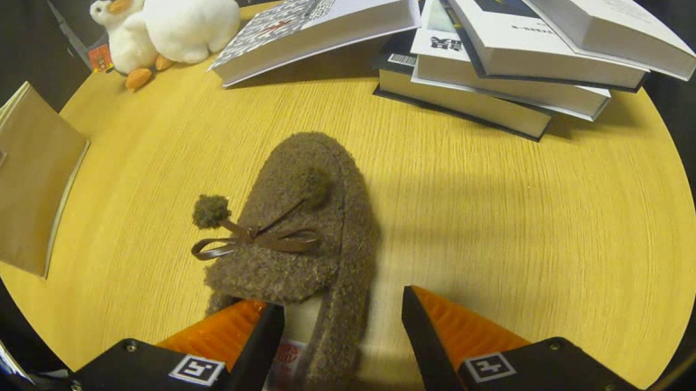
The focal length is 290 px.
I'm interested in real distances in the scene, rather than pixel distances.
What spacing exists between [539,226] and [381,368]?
17.2 centimetres

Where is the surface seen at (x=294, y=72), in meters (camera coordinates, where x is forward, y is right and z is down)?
(0.324, -0.064, -0.170)

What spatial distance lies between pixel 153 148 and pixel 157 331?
0.244m

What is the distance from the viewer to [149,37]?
12.52 inches

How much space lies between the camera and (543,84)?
0.586 feet

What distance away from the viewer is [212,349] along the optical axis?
8.6 cm

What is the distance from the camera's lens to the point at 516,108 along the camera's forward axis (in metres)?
0.215

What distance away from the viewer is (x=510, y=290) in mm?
183

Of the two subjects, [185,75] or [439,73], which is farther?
[185,75]

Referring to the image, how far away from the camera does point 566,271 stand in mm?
179

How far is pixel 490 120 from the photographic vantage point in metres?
0.249

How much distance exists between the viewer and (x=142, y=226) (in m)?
0.255

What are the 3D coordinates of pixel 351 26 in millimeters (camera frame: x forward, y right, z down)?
(227, 4, -175)

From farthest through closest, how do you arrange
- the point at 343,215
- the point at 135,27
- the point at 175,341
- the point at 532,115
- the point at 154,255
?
the point at 135,27
the point at 154,255
the point at 532,115
the point at 343,215
the point at 175,341

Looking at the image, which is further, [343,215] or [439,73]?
[439,73]

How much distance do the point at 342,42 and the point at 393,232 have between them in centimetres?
20.3

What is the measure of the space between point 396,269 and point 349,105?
0.186 meters

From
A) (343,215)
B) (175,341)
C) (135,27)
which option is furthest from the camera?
(135,27)

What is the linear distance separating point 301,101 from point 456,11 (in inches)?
7.55

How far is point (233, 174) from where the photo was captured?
10.49 inches

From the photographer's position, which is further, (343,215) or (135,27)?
(135,27)

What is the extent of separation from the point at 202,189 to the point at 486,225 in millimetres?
257

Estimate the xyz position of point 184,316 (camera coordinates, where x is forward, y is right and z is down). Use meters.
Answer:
(0.208, -0.141, 0.124)
